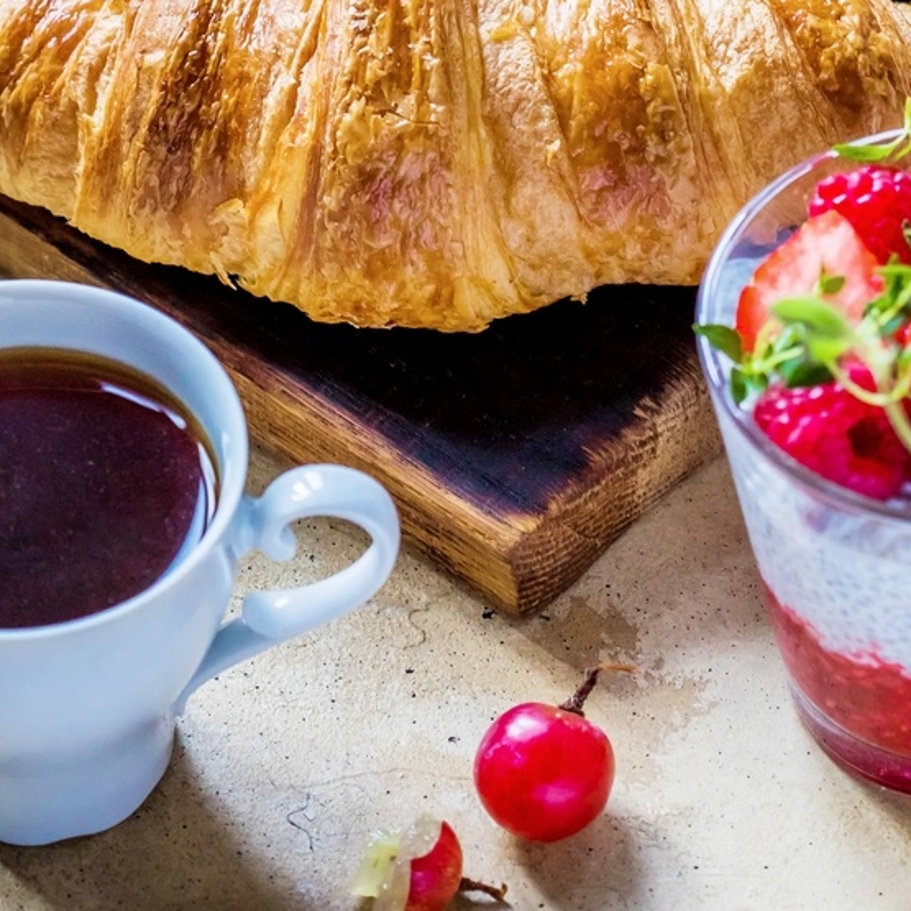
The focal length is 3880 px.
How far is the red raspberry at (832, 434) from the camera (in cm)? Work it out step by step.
Edges: (760, 397), (908, 477)
Actual size: about 2.5 cm
Size in the image = sqrt((908 - 760)^2 + (477 - 397)^2) = 168 px
Depth = focal length * actual size / size in the image = 3880 * 2.5 / 168 = 57.7 cm
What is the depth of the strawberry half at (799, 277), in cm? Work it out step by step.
Edges: (736, 310), (879, 269)
Actual size: about 2.2 cm
Size in the image = sqrt((879 - 736)^2 + (310 - 269)^2) = 149 px
Depth = focal length * actual size / size in the image = 3880 * 2.2 / 149 = 57.3 cm
